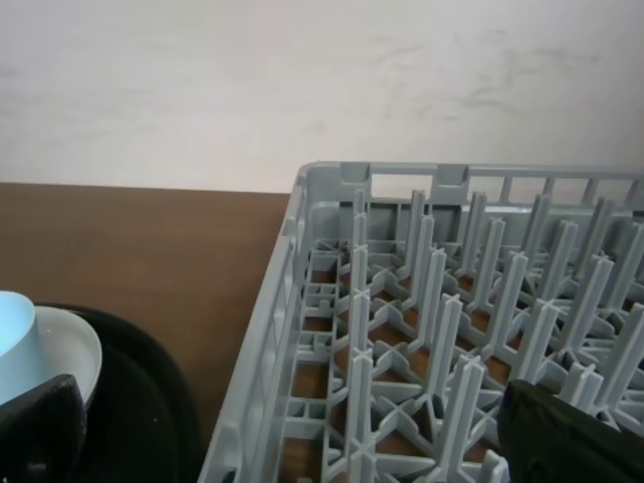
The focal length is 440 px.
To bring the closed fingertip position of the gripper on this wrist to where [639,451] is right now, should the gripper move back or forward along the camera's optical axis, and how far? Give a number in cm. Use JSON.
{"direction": "back", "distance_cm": 2.8}

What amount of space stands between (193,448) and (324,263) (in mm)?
228

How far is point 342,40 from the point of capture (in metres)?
0.537

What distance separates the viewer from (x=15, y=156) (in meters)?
0.652

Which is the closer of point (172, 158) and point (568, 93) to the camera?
point (568, 93)

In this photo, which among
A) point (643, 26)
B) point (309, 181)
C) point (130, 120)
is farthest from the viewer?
point (130, 120)

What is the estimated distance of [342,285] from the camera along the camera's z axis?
1.344 ft

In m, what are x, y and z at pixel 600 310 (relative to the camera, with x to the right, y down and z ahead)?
(0.231, 0.058, 0.379)

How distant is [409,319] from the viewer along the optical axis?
38.1cm

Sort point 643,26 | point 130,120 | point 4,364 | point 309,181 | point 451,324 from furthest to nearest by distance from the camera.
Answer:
point 130,120, point 643,26, point 309,181, point 451,324, point 4,364

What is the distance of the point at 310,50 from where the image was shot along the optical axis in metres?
0.544

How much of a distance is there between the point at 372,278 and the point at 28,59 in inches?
22.29

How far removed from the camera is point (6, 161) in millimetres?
659

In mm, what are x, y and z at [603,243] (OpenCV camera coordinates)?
(261, 2, 424)

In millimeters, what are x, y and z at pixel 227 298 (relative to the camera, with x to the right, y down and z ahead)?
(-92, 55, 417)

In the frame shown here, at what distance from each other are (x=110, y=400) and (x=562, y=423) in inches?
12.00

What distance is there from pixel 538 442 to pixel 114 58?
64.8 centimetres

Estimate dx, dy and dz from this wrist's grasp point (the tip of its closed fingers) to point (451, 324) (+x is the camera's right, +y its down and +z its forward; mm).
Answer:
(86, 16, 177)

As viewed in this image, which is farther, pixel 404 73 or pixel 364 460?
pixel 404 73

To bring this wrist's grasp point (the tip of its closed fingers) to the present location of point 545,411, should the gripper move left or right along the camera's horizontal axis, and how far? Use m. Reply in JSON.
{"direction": "right", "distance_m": 0.048}

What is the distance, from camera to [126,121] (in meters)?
0.610

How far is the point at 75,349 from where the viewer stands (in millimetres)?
336

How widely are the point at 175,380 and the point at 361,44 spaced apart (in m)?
0.441

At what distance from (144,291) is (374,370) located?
0.245 m

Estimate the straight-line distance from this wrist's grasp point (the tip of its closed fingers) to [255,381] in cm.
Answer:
11.2

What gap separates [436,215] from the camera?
46.2 centimetres

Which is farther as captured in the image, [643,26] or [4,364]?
[643,26]
